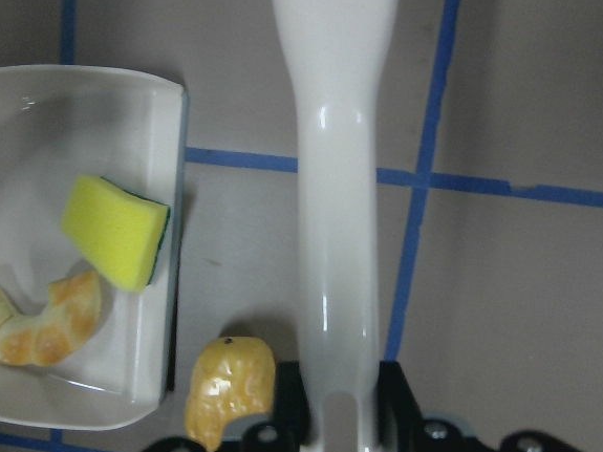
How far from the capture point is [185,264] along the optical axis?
339mm

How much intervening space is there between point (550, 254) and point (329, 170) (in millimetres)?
232

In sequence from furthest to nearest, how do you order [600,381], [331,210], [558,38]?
[600,381] → [558,38] → [331,210]

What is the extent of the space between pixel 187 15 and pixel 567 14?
0.231 m

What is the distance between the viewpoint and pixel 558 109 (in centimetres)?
29.3

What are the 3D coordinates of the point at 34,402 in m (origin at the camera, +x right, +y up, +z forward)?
(-0.204, -0.134, 0.374)

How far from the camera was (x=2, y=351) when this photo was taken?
344 millimetres

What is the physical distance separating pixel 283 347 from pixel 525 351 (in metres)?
0.164

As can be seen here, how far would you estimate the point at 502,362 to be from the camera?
330 millimetres

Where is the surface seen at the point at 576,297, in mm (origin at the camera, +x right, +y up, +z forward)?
(179, -47, 315)

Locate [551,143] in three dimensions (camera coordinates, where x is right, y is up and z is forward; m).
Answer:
(0.155, 0.051, 0.297)

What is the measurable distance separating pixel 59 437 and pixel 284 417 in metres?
0.337

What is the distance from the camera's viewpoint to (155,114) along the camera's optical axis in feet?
1.036

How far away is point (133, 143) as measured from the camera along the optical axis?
323mm

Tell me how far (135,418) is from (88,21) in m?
0.279

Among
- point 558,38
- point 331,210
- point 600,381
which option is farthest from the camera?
point 600,381

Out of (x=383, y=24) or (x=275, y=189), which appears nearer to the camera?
(x=383, y=24)

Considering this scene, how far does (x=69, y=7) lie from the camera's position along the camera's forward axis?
1.012 ft

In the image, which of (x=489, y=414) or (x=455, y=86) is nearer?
(x=455, y=86)

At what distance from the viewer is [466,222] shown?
313 millimetres

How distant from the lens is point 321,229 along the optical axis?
0.141 meters

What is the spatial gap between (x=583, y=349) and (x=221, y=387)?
238 mm

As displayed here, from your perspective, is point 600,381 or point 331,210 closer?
point 331,210
